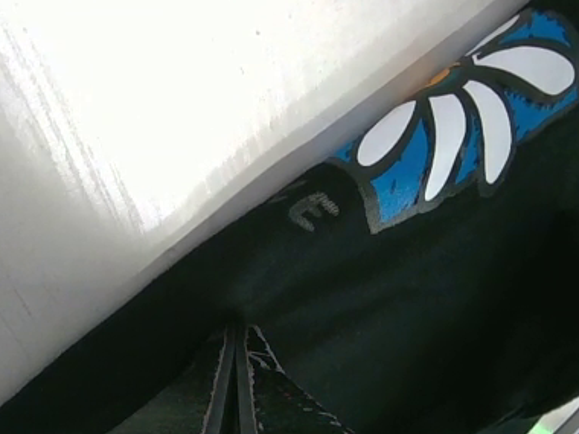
Query: Please report the distance between the lens and point column 61, row 69. Report lengths in millimetres. Leave out the unit.
Result: 90
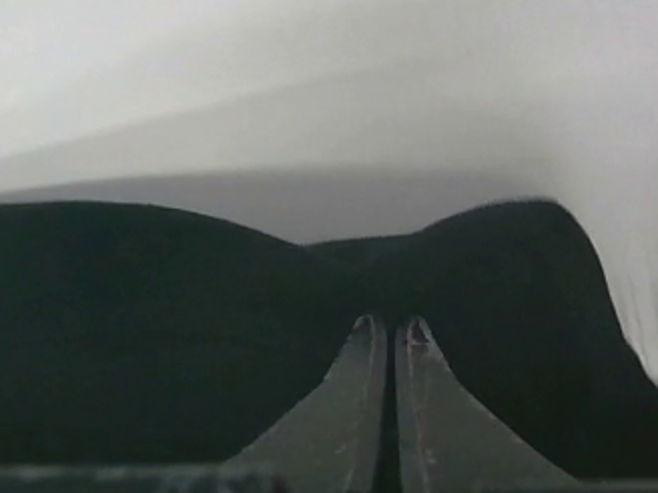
Query: Please report the distance between the lens and point column 149, row 1. Report lengths in millimetres. Leave out the unit.
Result: 271
